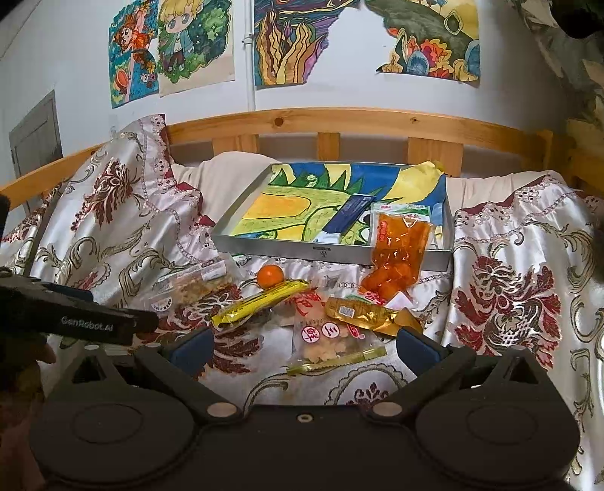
In camera directions, the gold wrapper @ (357, 312) must be moved to the orange snack bag @ (401, 241) by 0.06 m to the right, 0.07 m up and 0.06 m forward.
In the camera's frame, moving the metal tray @ (437, 260) to where the gold wrapper @ (357, 312) is takes 0.11 m to the left, 0.05 m down and 0.07 m back.
